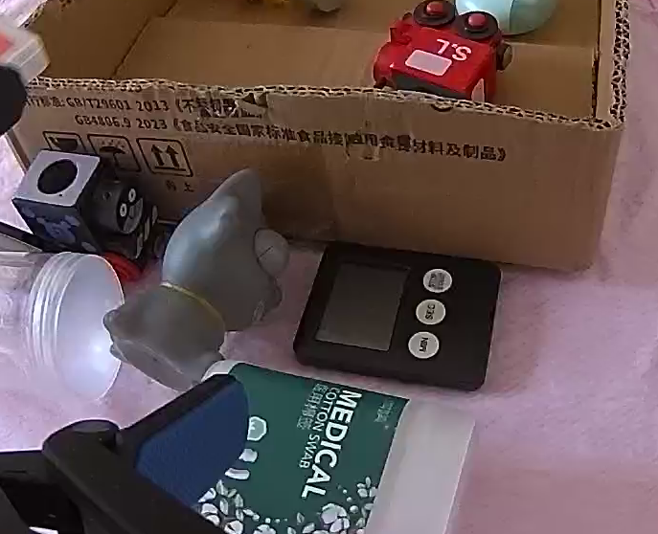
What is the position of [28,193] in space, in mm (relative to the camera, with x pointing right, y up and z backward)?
(-118, 26, -260)

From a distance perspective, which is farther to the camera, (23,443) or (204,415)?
(23,443)

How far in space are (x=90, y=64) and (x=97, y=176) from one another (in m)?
0.099

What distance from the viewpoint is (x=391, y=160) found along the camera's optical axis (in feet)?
0.763

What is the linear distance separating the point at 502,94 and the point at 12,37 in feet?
0.680

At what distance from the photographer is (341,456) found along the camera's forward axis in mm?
189

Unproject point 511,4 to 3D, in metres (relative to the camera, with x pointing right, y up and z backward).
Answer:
(0.085, 0.127, -0.318)

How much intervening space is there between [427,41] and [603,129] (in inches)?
4.41

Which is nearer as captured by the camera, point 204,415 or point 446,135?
point 204,415

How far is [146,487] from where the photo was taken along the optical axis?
3.17 inches

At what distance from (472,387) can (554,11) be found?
0.710 feet

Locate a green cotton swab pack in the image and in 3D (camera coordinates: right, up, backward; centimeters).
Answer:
(313, 474), at (-0.6, -5.6, -18.7)

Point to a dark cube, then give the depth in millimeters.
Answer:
[62, 193], 257 millimeters

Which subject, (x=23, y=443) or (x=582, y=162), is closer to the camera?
(x=582, y=162)

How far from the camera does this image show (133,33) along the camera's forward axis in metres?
0.360

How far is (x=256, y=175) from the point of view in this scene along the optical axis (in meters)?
0.246

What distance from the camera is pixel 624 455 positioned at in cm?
21.6

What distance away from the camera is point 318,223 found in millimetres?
269

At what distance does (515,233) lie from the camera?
244 mm
